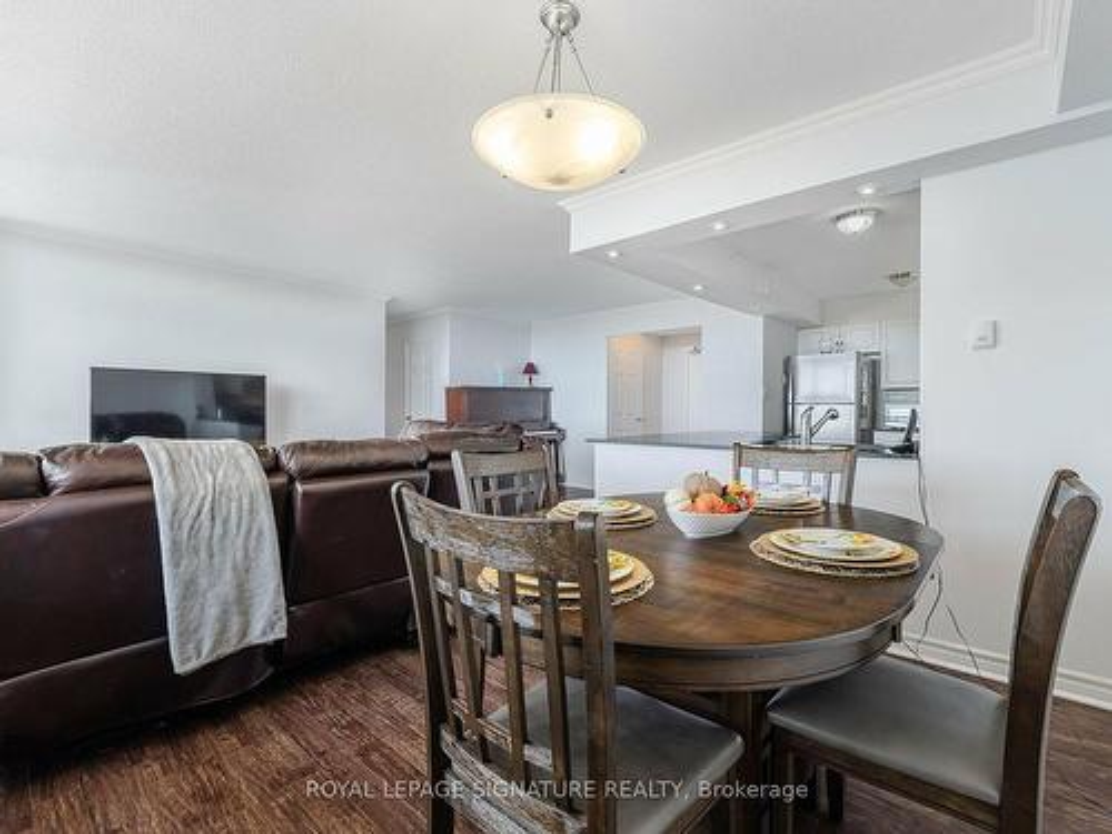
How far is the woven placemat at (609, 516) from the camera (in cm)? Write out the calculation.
Edges: (546, 516), (655, 512)
Real size ~ 33.7 cm
Apparent size = sqrt((655 - 546)**2 + (516 - 512)**2) = 109 px
Focal length ~ 540 px
Depth = focal length * real size / apparent size = 540 * 33.7 / 109 = 167.0 cm
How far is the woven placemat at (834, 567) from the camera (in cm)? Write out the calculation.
Edges: (753, 554), (919, 555)
Real size ~ 37.2 cm
Apparent size = sqrt((919 - 753)**2 + (555 - 554)**2) = 166 px
Depth = focal length * real size / apparent size = 540 * 37.2 / 166 = 121.0 cm
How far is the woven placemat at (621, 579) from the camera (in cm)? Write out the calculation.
Edges: (482, 592), (650, 569)
Real size ~ 32.9 cm
Apparent size = sqrt((650 - 482)**2 + (592 - 569)**2) = 170 px
Depth = focal length * real size / apparent size = 540 * 32.9 / 170 = 104.5 cm
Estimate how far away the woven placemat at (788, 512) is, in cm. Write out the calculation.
Edges: (752, 513), (824, 512)
Real size ~ 24.1 cm
Apparent size = sqrt((824 - 752)**2 + (513 - 512)**2) = 72 px
Depth = focal length * real size / apparent size = 540 * 24.1 / 72 = 180.8 cm
